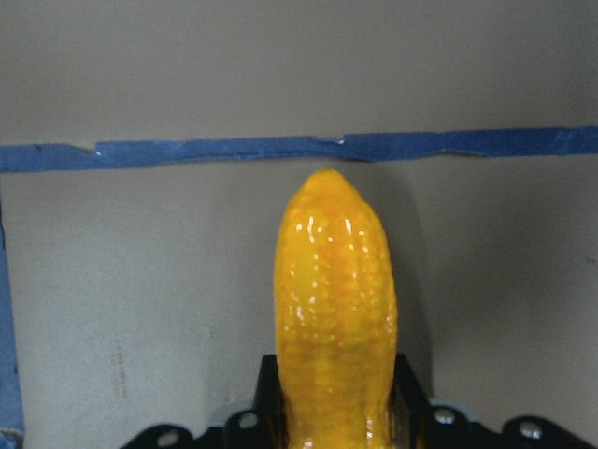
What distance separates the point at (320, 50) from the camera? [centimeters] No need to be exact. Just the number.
15

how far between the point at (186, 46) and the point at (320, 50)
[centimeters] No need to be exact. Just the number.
5

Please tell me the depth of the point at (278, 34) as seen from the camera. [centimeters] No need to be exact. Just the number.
15

